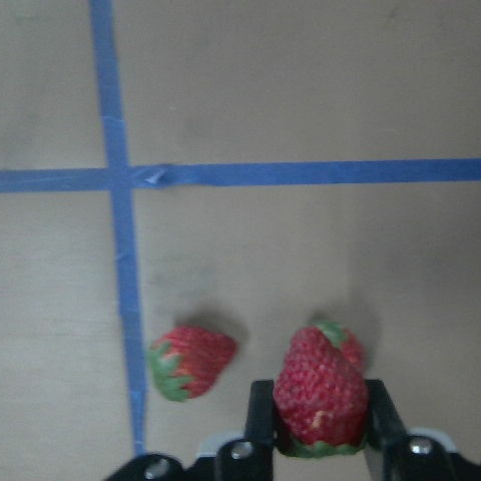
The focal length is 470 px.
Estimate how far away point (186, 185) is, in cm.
20.8
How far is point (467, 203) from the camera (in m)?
0.208
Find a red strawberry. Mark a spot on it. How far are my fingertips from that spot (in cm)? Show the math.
Where the fingertips would meet: pixel (317, 409), depth ≈ 16.0 cm
Red strawberry: pixel (187, 358), depth ≈ 19.3 cm
Forward = object depth − fingertip depth = 19.3 − 16.0 = 3.3 cm
Right of the fingertips ≈ -5.1 cm
Down from the fingertips ≈ -0.9 cm
Straight-line distance = √(forward² + right² + down²) = √(3.3² + (-5.1)² + (-0.9)²) = 6.1 cm
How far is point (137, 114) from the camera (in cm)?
20.3
